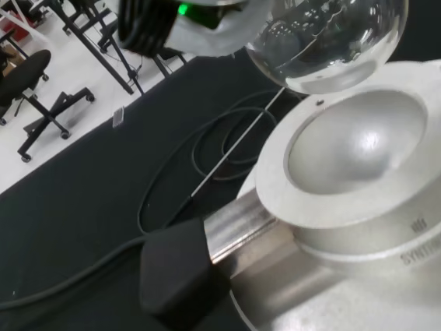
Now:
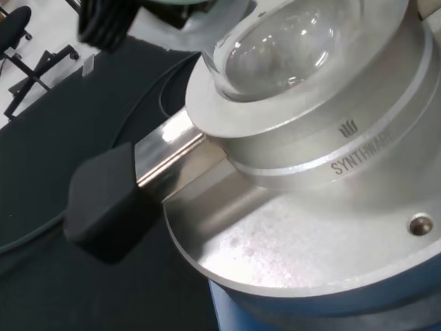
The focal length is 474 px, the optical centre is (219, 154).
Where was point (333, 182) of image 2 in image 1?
[400, 271]
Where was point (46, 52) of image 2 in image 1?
[62, 93]
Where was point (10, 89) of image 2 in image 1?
[25, 128]
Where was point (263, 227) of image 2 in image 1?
[333, 309]
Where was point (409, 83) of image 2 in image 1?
out of view
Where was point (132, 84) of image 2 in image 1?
[163, 138]
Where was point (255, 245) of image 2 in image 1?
[327, 327]
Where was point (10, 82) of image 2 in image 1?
[25, 120]
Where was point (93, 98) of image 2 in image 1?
[123, 150]
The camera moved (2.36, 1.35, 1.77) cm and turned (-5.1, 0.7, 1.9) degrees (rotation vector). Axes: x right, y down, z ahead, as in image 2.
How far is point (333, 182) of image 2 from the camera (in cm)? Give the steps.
Match in image 1: (400, 271)
Lens distortion: small
With the camera's turn undone = (400, 271) rotated by (5.1, -0.7, -1.9) degrees = (393, 221)
Shift in x = 393 - 333 = 60 px
Pixels from centre = 393 - 219 = 174 px
Depth = (focal length * move right - pixels from centre * move ahead) / shift = (474 * 2.36 - 174 * 1.77) / 60 = (1118.64 - 307.98) / 60 = 810.66 / 60 = 13.5 cm
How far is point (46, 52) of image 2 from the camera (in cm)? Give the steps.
Match in image 1: (62, 93)
Lens distortion: small
With the camera's turn undone = (62, 93) rotated by (5.1, -0.7, -1.9) degrees = (50, 55)
Shift in x = 50 - 46 = 4 px, too small to triangulate
Depth by eye: about 347.8 cm
